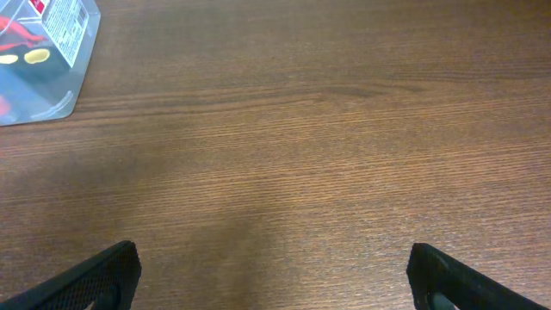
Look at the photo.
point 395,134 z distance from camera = 238 mm
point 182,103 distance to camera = 259 mm
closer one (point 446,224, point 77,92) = point 446,224
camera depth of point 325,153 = 228 mm
